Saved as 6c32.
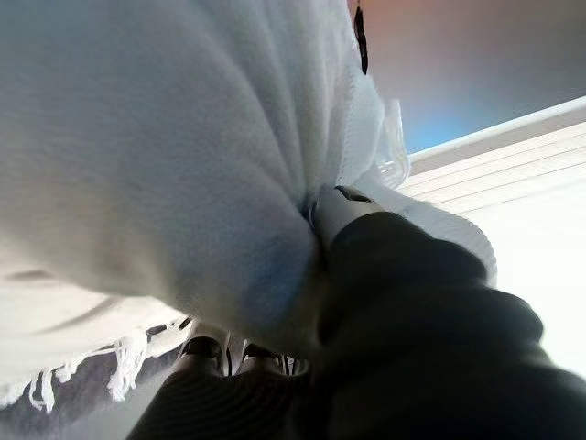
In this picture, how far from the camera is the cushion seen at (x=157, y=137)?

6.4 centimetres

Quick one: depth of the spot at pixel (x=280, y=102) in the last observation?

8.3 centimetres

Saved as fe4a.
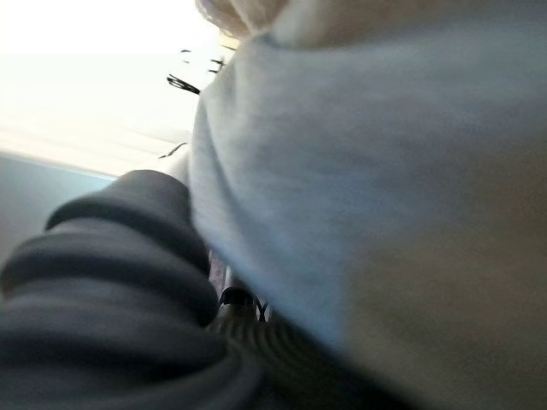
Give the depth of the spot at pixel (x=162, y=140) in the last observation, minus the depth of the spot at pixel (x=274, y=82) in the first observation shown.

121.9 centimetres

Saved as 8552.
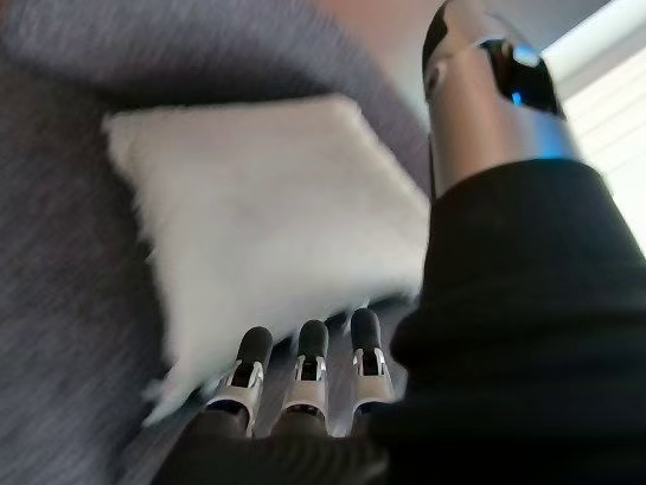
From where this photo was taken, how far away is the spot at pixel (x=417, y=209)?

44.9 centimetres

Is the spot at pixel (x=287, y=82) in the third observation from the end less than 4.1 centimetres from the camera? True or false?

false

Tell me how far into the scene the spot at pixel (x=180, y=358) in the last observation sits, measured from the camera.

36.4 centimetres

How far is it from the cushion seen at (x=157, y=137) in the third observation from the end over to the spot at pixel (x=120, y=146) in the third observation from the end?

0.8 centimetres

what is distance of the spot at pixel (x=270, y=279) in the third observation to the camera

38.5 centimetres

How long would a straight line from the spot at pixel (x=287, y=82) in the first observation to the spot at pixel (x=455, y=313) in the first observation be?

7.4 centimetres

